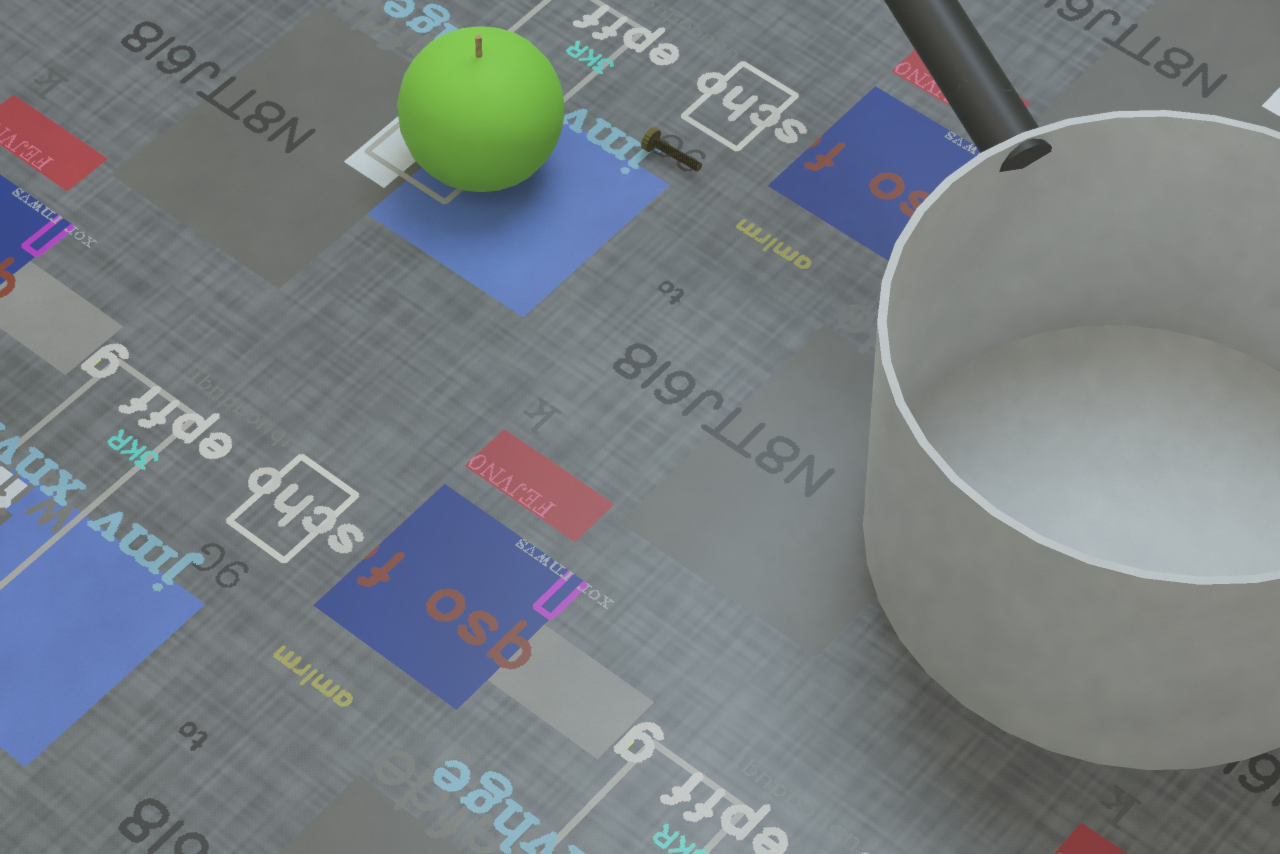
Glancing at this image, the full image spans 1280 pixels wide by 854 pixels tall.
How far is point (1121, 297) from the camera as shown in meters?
1.213

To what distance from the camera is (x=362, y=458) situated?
1188 mm

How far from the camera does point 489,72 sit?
4.021 ft

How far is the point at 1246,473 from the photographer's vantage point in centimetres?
118.4

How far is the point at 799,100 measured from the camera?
1.298 metres

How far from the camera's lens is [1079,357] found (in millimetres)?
1215

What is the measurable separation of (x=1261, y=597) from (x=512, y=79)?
0.363 metres

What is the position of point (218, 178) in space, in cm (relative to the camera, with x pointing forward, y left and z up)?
(126.9, 16.3, 9.6)

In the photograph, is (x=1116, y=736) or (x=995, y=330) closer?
(x=1116, y=736)

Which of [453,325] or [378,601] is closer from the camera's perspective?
[378,601]

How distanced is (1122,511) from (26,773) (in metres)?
0.394

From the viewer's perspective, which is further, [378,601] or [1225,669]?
[378,601]

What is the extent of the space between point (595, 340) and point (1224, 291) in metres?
0.232

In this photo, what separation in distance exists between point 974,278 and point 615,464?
145mm

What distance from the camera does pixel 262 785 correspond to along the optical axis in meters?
1.104

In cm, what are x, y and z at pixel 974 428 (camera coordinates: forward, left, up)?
(119.5, -12.2, -0.1)

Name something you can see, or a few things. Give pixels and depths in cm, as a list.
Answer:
- bolt (655, 142): 127.5 cm

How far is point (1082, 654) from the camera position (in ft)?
3.492
